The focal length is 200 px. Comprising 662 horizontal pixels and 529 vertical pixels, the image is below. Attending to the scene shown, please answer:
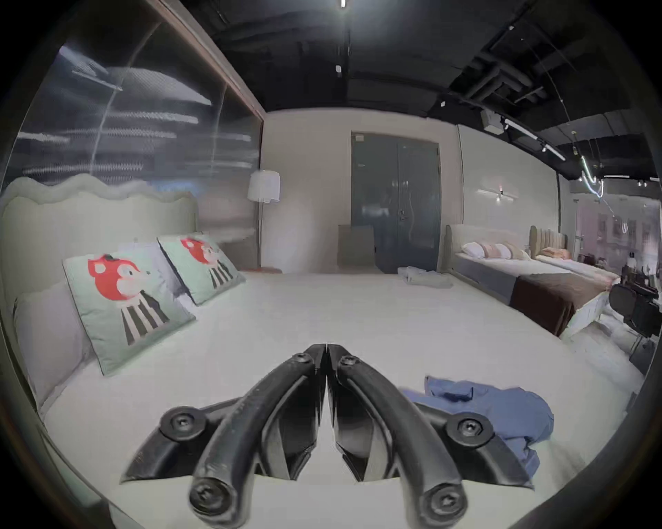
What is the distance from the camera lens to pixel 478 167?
99.40 inches

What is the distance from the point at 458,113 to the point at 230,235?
4.209 metres

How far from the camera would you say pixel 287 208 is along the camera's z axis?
2.717 metres

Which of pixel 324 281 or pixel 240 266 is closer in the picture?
pixel 324 281

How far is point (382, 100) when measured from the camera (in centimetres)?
217.6

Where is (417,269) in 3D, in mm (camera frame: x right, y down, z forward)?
(592, 38, 1273)

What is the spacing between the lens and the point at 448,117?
7.856ft

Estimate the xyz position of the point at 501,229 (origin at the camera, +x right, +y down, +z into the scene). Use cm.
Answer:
(315.0, -64.6, 270.7)

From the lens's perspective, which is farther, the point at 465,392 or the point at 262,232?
the point at 262,232

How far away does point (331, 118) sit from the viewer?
8.130ft

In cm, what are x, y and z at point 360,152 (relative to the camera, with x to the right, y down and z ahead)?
(42.7, -165.7, 259.1)

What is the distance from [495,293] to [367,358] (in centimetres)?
206.4

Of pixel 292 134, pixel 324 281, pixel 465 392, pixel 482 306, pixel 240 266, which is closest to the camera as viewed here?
pixel 465 392

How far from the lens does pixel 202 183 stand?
4.609 ft

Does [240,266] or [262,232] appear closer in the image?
[240,266]

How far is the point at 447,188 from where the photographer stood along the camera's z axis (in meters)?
2.663

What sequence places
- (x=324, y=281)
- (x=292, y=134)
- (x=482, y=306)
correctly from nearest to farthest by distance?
(x=482, y=306), (x=324, y=281), (x=292, y=134)

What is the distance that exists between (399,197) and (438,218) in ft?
2.428

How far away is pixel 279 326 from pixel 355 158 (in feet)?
8.869

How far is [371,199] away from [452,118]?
7.483ft

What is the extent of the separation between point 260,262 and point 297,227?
77.0cm

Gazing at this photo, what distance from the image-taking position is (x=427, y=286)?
106.3cm

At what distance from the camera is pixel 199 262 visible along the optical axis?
82.7 cm
